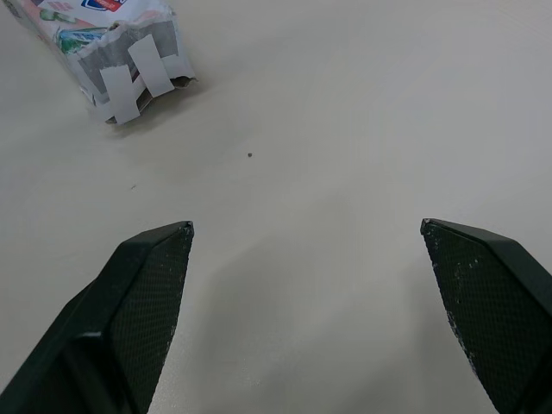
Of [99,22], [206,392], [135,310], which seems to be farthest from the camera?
[99,22]

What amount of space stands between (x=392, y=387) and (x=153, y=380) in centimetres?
6.6

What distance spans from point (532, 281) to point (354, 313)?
58 mm

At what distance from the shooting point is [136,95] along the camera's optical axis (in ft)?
0.516

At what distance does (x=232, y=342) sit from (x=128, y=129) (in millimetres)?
117

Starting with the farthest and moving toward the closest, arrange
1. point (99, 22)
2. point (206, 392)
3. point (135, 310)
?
point (99, 22) → point (206, 392) → point (135, 310)

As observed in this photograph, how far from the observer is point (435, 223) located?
95 mm

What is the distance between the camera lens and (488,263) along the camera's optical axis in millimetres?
70

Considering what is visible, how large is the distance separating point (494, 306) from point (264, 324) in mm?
66

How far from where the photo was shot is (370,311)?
4.35 inches

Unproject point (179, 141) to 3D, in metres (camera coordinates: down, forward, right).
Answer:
(-0.032, 0.160, -0.047)

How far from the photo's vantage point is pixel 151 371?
7.1 cm

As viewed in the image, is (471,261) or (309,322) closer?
(471,261)

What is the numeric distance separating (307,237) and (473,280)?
60 millimetres

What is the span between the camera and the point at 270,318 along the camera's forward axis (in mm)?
110

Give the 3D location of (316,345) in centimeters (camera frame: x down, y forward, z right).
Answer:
(4.4, 10.7, 1.2)

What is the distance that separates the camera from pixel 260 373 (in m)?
0.102

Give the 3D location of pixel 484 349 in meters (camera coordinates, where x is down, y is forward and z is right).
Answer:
(0.031, 0.072, 0.044)

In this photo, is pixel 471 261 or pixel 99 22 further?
pixel 99 22

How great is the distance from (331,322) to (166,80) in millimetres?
130

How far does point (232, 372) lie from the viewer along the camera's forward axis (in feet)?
0.330

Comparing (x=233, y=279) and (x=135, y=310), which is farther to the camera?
(x=233, y=279)

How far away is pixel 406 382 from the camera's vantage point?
0.316ft
